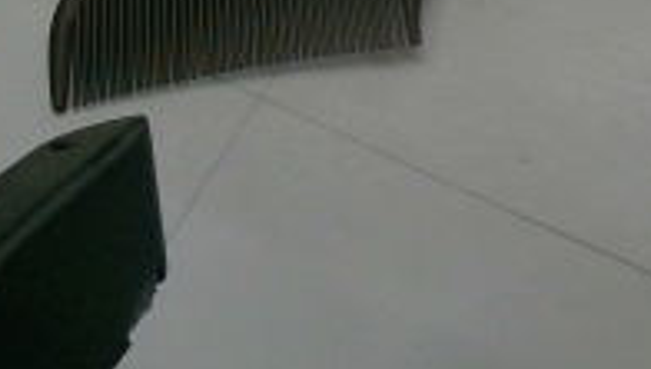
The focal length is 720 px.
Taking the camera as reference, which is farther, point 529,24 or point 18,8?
point 18,8

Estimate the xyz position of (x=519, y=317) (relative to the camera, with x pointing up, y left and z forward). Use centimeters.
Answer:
(-3.2, -4.7, 17.3)

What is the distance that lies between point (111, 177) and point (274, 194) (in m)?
0.111

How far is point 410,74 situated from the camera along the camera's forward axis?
0.201m

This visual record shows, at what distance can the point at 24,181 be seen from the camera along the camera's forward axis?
81 millimetres

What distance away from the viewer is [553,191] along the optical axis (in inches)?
7.15

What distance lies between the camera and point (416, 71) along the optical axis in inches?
7.89

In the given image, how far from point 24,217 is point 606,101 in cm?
15.5

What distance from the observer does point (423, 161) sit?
19.1 cm

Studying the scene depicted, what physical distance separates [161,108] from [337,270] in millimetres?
70

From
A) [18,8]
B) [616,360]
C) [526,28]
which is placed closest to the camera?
[616,360]

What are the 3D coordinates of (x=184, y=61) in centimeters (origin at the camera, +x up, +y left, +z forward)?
(3.5, 3.9, 21.2)

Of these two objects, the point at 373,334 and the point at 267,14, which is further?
the point at 267,14

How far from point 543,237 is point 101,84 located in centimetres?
13.0

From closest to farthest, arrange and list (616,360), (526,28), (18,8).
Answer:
(616,360) → (526,28) → (18,8)

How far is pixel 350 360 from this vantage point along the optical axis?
179 millimetres

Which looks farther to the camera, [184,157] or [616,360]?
[184,157]

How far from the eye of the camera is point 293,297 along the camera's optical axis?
0.611 feet

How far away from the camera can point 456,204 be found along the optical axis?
0.186 m

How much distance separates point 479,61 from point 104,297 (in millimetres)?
139

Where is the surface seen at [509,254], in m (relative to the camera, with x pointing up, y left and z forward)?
(-0.018, -0.046, 0.179)

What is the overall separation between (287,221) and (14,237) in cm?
12.4

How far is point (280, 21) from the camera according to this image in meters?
0.208
